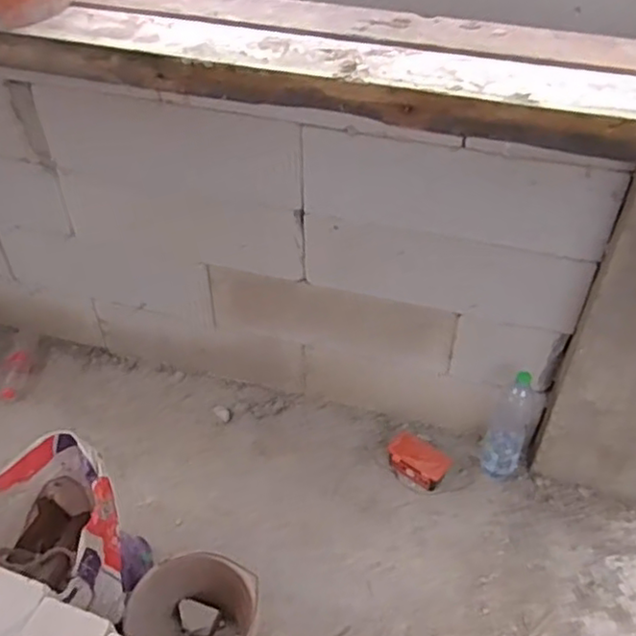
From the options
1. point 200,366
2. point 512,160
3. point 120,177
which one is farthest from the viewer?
point 200,366

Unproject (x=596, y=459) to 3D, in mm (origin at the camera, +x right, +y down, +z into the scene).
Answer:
(658, 335, 1583)

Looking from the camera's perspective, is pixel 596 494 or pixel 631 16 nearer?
pixel 631 16

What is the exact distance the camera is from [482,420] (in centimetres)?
168.9

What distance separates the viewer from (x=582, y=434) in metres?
1.541

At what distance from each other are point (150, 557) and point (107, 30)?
1.103m

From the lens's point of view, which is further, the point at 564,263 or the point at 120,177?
the point at 120,177

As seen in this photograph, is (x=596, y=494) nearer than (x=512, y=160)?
No

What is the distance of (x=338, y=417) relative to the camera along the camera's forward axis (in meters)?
1.800

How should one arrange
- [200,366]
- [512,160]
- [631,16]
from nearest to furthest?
[631,16], [512,160], [200,366]

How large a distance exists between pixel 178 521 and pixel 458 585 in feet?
2.155

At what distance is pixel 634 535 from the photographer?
1.551 metres

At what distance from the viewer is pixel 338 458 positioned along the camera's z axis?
1682 mm

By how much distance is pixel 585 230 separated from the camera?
4.155ft

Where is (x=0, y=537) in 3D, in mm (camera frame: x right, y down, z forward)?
(-585, 404, 1232)

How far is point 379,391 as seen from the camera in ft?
5.707

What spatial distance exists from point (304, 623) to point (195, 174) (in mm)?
985

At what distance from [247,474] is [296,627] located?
0.375 meters

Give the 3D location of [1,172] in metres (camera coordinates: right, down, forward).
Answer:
(-0.758, -0.349, 1.602)

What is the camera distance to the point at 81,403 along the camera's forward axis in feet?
5.884

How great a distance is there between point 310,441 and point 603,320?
77.6 centimetres

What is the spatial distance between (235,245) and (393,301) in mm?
388

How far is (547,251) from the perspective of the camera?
1318mm
